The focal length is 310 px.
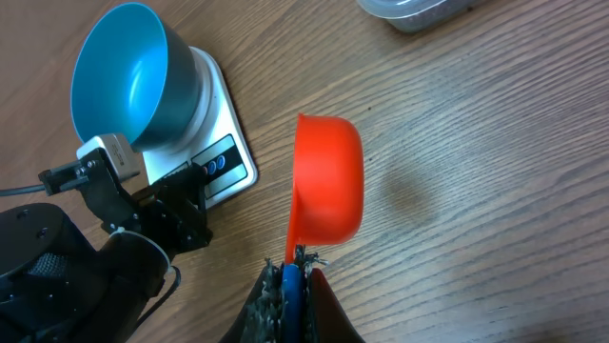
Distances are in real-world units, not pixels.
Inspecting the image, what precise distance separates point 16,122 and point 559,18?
90.9cm

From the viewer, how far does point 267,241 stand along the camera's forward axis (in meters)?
0.343

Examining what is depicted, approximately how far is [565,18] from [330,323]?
31.2 centimetres

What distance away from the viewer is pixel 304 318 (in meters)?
0.070

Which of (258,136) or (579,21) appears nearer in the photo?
(579,21)

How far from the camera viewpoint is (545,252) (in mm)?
233

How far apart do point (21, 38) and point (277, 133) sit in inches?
28.80

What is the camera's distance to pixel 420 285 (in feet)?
0.883

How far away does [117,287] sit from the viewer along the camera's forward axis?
225 millimetres

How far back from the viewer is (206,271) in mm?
377

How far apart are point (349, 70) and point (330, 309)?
292mm

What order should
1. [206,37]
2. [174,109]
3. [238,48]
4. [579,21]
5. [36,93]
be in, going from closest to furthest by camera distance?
[579,21] → [174,109] → [238,48] → [206,37] → [36,93]

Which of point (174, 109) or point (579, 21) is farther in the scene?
point (174, 109)

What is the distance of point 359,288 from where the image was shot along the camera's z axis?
0.959 feet

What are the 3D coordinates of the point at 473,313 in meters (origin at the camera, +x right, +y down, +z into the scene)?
(0.139, 0.117, 0.249)

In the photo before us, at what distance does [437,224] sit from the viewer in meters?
0.269

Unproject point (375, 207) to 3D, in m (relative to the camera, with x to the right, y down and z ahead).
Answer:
(0.070, 0.036, 0.294)

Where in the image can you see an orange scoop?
(327,176)
